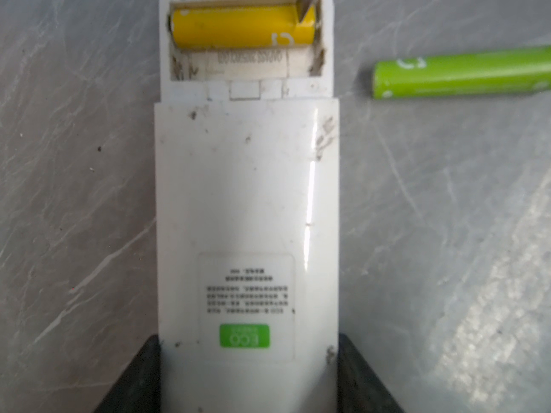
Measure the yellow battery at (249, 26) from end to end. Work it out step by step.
Physical span ≈ 4.3 cm
Edges: (171, 29), (315, 24)
Span in pixels = √((315 - 171)² + (29 - 24)²) = 144 px
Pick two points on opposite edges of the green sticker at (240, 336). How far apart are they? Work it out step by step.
Physical span ≈ 1.5 cm
Edges: (219, 336), (269, 336)
Span in pixels = 269 - 219 = 50 px
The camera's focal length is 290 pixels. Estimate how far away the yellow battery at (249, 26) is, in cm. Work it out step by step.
Distance = focal length · physical span / span in pixels = 290 · 4.3 / 144 = 8.7 cm
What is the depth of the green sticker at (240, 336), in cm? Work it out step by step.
Distance = focal length · physical span / span in pixels = 290 · 1.5 / 50 = 8.7 cm
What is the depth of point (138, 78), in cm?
12.3
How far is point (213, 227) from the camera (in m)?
0.085
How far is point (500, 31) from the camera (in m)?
0.079
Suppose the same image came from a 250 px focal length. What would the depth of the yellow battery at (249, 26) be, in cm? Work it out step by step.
Distance = focal length · physical span / span in pixels = 250 · 4.3 / 144 = 7.5 cm
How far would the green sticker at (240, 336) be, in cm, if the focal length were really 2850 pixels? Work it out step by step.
Distance = focal length · physical span / span in pixels = 2850 · 1.5 / 50 = 85.5 cm
